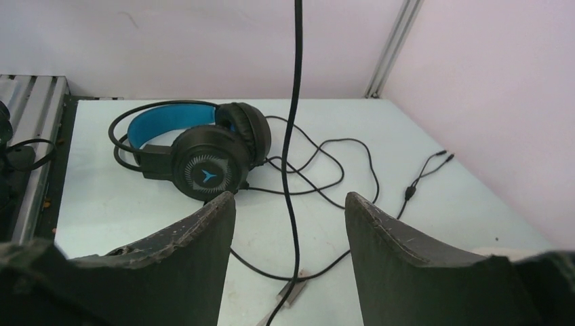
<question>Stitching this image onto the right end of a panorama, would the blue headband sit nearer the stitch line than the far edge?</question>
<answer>yes</answer>
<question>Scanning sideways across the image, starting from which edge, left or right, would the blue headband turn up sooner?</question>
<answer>left</answer>
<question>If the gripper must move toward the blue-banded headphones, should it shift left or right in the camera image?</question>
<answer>left</answer>
